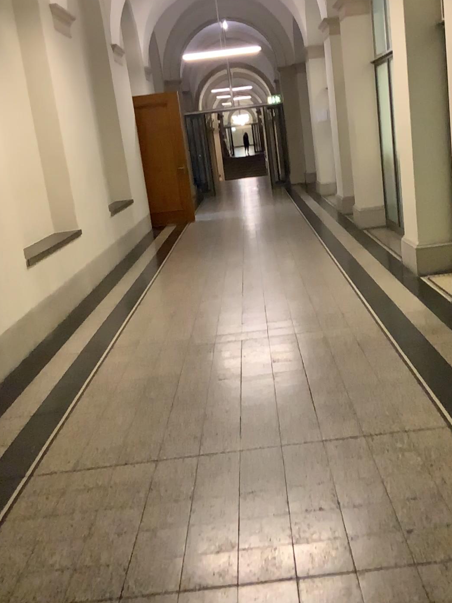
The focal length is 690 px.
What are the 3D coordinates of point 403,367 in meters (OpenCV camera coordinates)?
(1.06, 0.40, 4.13)

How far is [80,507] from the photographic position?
301cm

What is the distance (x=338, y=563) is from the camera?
2.40 m

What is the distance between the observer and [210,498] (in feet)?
9.68

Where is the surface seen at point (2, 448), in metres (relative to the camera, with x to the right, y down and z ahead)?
(-1.17, 0.77, 3.72)

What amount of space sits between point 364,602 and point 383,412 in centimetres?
146

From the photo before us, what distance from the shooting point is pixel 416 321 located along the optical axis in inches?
193

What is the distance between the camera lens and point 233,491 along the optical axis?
9.78 feet

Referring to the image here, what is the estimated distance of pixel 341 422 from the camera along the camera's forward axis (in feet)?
11.5

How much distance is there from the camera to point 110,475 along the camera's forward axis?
10.8 ft

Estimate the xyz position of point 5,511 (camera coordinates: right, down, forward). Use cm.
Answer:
(-95, 90, 306)

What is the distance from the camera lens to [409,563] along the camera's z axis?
2.34 metres

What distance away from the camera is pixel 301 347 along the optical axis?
187 inches
